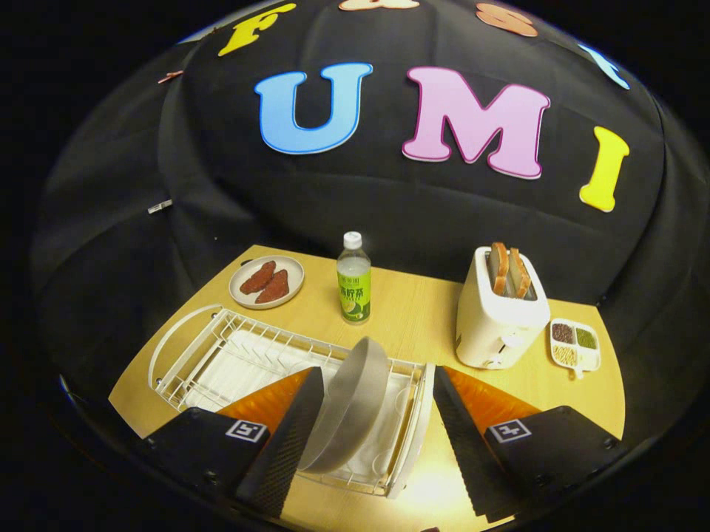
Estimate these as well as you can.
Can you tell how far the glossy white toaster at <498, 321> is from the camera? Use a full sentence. In this image, the depth of the glossy white toaster at <498, 321> is roughly 0.286 m.
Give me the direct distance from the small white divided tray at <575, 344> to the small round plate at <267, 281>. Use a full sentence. Measured in 3D, the distance from the small white divided tray at <575, 344> to the small round plate at <267, 281> is 0.754 m.
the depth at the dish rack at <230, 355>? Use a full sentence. Measured from the camera, the dish rack at <230, 355> is 0.402 m away.
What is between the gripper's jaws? A grey plate or shallow dish
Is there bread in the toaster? Yes, there is
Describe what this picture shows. A gripper holds a grey dish over a white dish rack on a light wooden table, with a plate of food, a bottle, a toaster and a small divided tray nearby, in front of a black cloth with colourful letters.
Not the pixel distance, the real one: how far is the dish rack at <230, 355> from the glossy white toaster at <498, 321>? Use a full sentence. Measured point to point, the dish rack at <230, 355> and the glossy white toaster at <498, 321> are 0.476 m apart.
